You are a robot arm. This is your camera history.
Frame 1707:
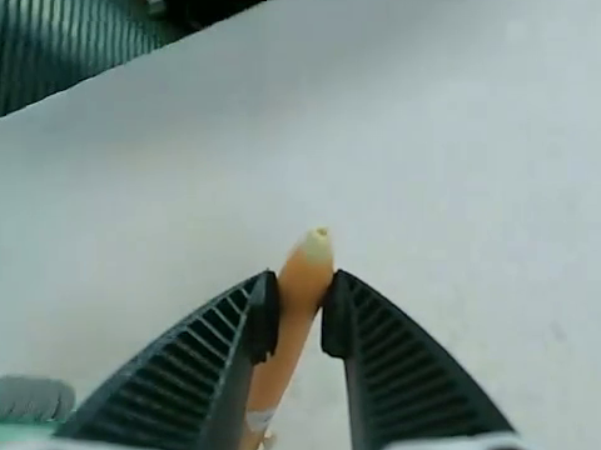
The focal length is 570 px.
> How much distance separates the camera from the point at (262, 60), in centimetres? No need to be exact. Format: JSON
{"value_cm": 40}
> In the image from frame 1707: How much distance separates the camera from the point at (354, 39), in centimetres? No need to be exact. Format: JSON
{"value_cm": 37}
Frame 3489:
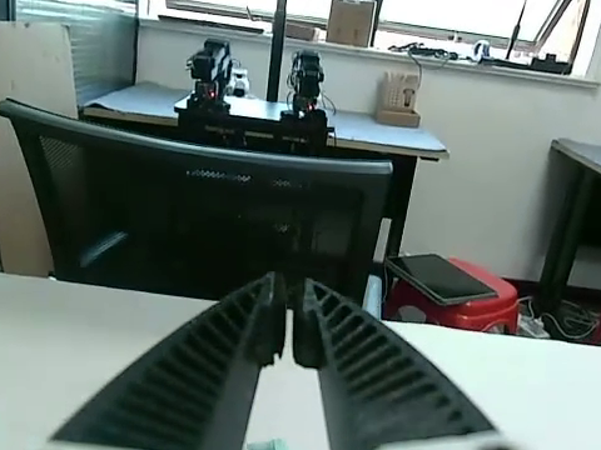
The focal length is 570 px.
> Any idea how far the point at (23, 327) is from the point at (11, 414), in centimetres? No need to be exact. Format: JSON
{"value_cm": 12}
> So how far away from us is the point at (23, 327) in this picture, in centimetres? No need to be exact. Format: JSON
{"value_cm": 56}
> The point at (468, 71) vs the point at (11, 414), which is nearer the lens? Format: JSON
{"value": "point at (11, 414)"}
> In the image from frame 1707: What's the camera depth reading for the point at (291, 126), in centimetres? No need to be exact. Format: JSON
{"value_cm": 38}
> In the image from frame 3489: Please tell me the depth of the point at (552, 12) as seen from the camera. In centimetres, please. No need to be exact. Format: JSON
{"value_cm": 217}
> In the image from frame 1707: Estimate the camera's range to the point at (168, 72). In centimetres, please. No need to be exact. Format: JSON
{"value_cm": 44}
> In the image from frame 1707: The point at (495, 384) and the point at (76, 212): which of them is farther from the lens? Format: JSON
{"value": "point at (76, 212)"}
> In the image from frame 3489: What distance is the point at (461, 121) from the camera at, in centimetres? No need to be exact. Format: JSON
{"value_cm": 221}
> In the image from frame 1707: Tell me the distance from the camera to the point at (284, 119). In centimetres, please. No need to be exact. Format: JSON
{"value_cm": 38}
